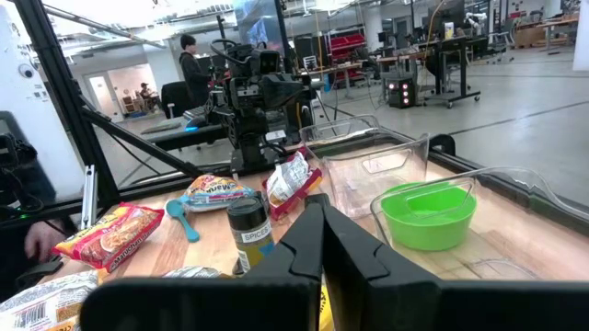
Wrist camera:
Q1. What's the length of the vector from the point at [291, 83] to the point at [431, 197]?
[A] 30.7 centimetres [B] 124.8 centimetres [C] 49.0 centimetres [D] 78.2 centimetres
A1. A

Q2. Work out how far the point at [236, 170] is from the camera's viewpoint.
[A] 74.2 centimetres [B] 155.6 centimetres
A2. A

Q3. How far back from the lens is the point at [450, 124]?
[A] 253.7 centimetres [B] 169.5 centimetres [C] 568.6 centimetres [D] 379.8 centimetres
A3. D

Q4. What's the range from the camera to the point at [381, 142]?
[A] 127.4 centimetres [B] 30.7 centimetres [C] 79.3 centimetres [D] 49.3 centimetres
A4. C

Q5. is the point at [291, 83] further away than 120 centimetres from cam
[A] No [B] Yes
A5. A

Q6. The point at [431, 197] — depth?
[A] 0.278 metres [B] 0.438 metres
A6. B

